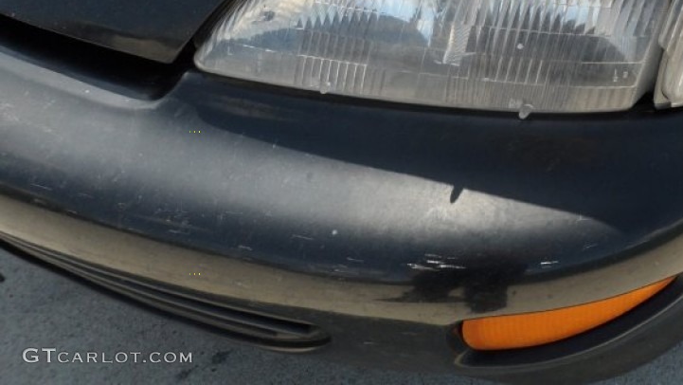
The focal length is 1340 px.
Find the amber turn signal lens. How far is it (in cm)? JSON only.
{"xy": [551, 321], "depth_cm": 121.4}
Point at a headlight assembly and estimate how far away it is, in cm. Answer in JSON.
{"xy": [511, 30], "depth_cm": 120.0}
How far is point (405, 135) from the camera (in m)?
1.186
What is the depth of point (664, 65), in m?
1.196
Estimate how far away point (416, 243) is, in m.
1.159
